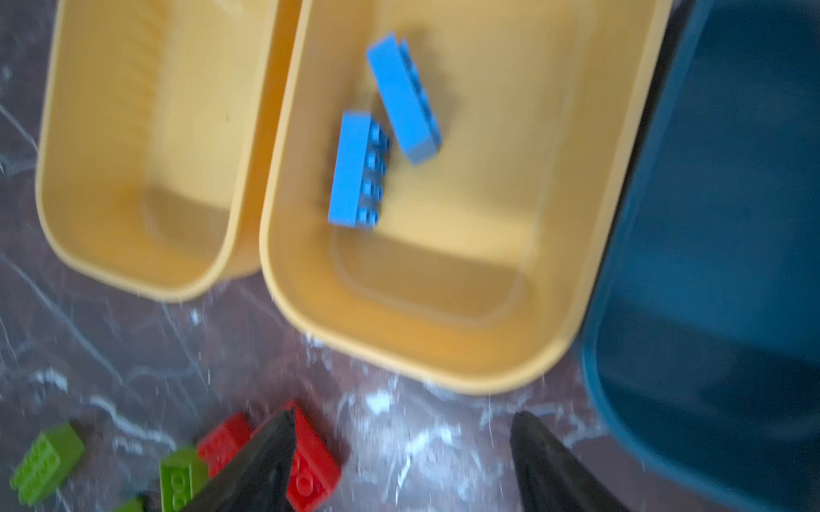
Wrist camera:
**Question:** If I tell someone to run a cable straight from the camera to one object, which needs more cable, the green lego seen at (55,452) or the blue lego seen at (402,93)?
**Answer:** the green lego

**Question:** Wiping the photo from its left edge toward its right edge, which gets reached sooner, the green lego seen at (55,452) or the blue lego seen at (402,93)?
**Answer:** the green lego

**Question:** Putting the green lego seen at (55,452) into the spot the blue lego seen at (402,93) currently occupies means moving it which way in the image, left or right?
**Answer:** right

**Question:** Using a depth slice that isolates whichever of the blue lego seen at (402,93) and the green lego seen at (55,452) is nearer, would the slice exclude the green lego seen at (55,452)?
**Answer:** yes

